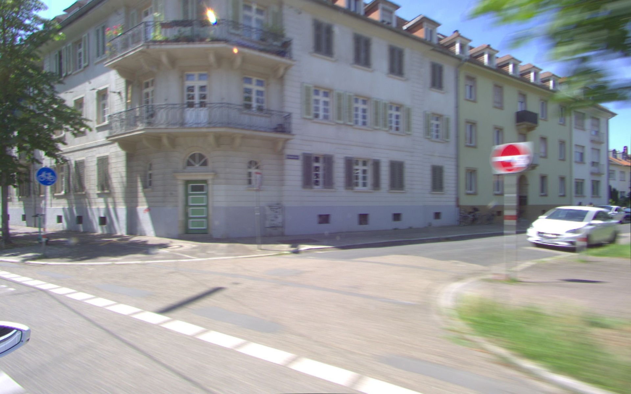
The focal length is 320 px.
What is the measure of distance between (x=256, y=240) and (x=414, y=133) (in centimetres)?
1203

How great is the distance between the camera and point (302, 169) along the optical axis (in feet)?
51.8

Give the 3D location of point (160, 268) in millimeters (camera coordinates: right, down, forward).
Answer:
(-4145, 1669, 8588)

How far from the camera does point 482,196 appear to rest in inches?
937

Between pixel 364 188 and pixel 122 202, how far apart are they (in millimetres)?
12371

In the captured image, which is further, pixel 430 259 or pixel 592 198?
pixel 592 198

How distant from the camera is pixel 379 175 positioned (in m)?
18.3

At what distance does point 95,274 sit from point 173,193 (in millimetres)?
7078

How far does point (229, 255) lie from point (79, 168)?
13.3 m

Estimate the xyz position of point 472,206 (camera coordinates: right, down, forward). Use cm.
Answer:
(1122, 25, 2315)

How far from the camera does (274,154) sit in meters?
15.3

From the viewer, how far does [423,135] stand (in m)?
20.6

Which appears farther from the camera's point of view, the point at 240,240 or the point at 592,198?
the point at 592,198

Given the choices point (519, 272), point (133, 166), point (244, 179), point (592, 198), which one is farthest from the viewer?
point (592, 198)

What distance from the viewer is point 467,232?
1805 centimetres

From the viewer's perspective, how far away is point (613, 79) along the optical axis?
261 cm

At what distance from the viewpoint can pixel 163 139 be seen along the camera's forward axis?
13.8 m

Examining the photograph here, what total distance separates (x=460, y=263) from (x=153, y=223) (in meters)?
12.8

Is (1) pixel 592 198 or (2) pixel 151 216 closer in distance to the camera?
(2) pixel 151 216

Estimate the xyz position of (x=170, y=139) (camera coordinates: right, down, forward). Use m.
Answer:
(-6.17, -2.59, 13.70)

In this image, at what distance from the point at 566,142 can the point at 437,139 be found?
1667 centimetres

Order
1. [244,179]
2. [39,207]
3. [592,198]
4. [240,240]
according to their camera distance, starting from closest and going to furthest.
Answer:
[240,240], [244,179], [39,207], [592,198]

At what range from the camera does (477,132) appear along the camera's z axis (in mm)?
23537
